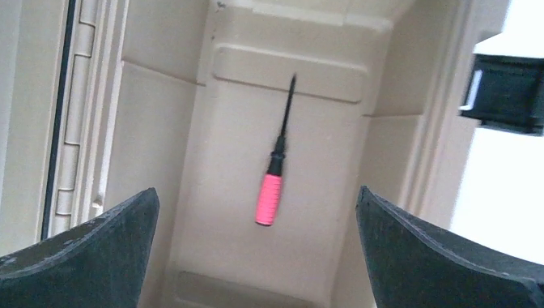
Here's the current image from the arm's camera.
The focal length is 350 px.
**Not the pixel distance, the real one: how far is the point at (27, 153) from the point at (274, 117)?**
234 mm

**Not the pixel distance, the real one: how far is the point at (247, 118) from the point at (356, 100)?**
119 mm

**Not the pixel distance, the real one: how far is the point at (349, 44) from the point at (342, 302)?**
260 mm

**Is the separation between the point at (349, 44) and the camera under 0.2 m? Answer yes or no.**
no

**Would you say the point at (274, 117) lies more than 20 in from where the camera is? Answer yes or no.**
no

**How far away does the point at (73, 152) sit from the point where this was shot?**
224 mm

